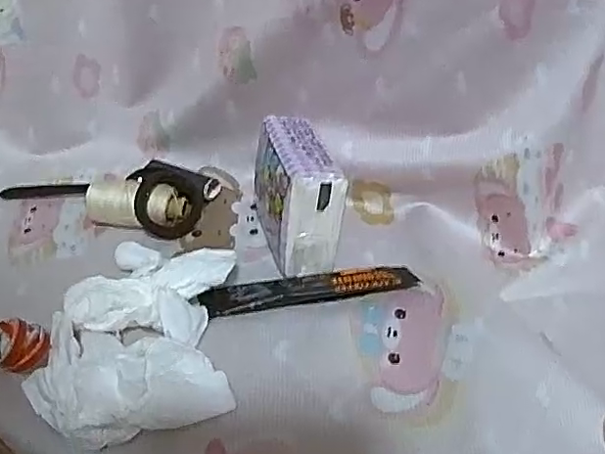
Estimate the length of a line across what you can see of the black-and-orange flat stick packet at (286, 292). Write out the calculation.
Actual size ≈ 10.0 cm
Endpoints: (202, 305), (413, 273)
Apparent size = √((413 - 202)² + (305 - 273)²) = 213 px
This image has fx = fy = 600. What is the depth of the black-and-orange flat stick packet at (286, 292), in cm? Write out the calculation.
Distance = focal length · actual size / apparent size = 600 · 10.0 / 213 = 28.2 cm
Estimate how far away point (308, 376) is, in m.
0.238
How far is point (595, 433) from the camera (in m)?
0.222
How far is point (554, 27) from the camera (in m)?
0.266
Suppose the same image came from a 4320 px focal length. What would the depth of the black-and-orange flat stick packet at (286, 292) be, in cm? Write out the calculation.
Distance = focal length · actual size / apparent size = 4320 · 10.0 / 213 = 202.8 cm
